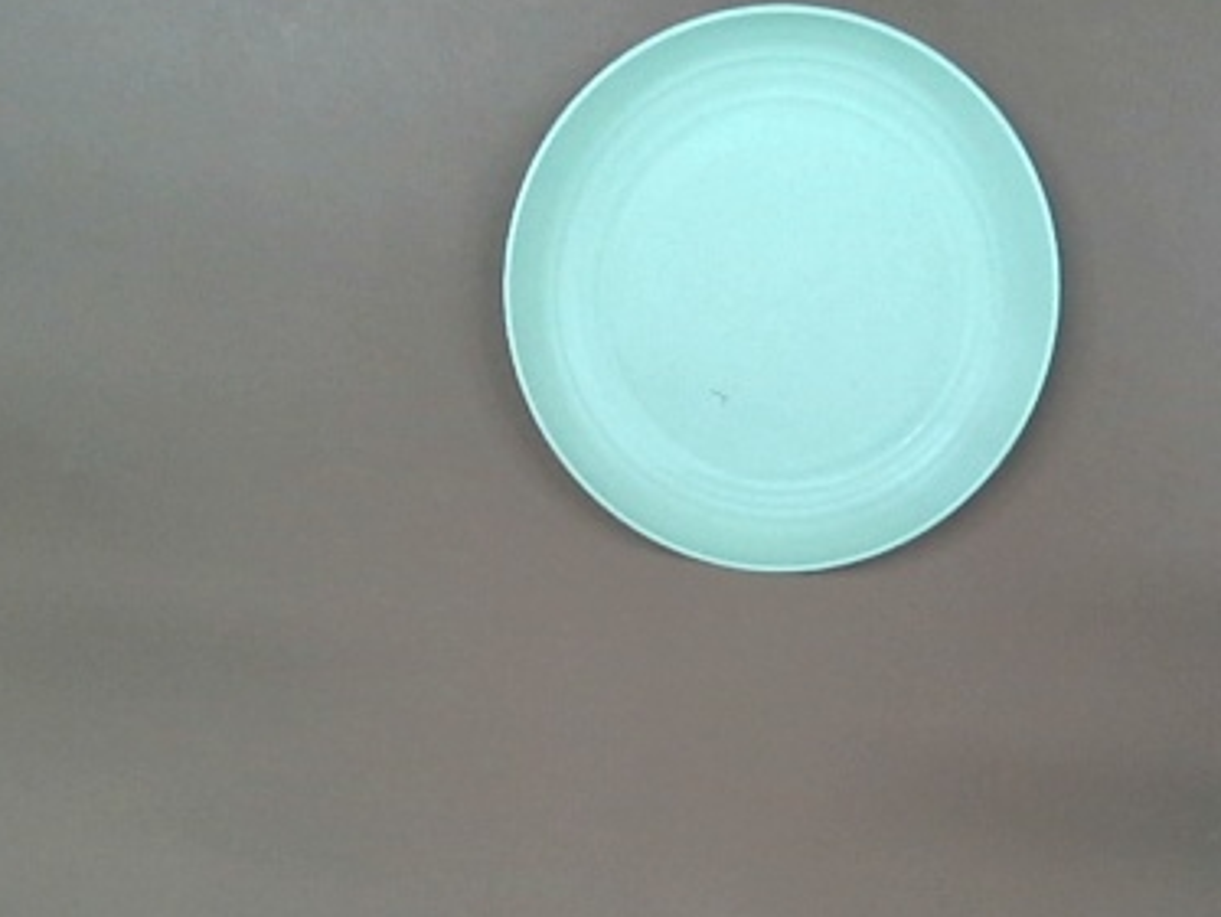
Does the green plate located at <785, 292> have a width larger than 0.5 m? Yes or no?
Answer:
no
